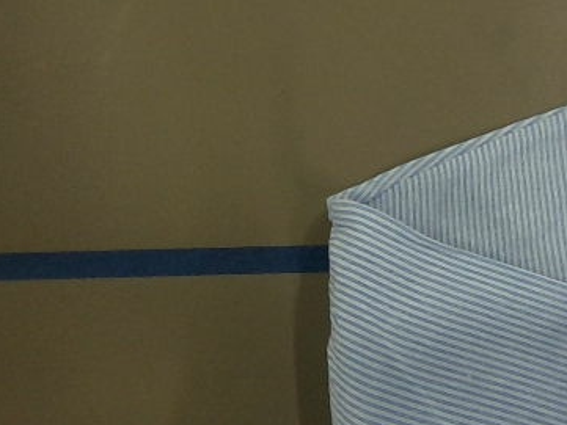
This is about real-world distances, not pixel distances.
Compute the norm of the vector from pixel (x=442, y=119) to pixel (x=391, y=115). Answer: 19 mm
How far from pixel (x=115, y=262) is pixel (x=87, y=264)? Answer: 10 mm
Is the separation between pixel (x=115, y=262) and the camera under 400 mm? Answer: Yes
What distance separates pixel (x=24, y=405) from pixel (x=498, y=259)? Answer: 172 mm
